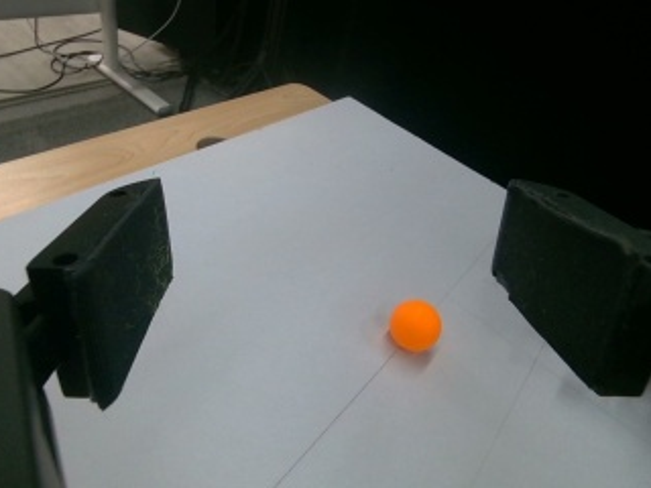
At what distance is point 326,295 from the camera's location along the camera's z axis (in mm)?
378

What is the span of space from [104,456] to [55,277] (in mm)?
230

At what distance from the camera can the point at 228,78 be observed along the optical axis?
1938mm

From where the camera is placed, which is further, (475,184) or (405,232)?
(475,184)

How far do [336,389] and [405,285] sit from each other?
136 mm

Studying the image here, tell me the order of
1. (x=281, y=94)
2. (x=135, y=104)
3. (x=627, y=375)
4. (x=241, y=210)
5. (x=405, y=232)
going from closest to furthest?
(x=627, y=375)
(x=241, y=210)
(x=405, y=232)
(x=281, y=94)
(x=135, y=104)

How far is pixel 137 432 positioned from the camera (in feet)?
0.851

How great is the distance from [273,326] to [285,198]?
16.4cm

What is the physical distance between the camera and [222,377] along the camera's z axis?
0.299m

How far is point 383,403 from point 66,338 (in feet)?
0.917

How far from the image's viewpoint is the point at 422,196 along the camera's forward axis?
53.6 centimetres

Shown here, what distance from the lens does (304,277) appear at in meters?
0.387

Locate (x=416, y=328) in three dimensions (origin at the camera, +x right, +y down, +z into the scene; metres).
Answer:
(0.068, 0.064, 0.336)

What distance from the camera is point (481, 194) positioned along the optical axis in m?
0.576

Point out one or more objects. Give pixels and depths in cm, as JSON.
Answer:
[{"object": "orange ball", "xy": [416, 326], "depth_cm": 33.7}]

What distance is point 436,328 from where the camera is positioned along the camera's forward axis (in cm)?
34.1

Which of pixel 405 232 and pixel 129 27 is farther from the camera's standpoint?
pixel 129 27

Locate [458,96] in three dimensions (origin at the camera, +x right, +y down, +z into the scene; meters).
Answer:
(0.384, -0.426, 1.291)
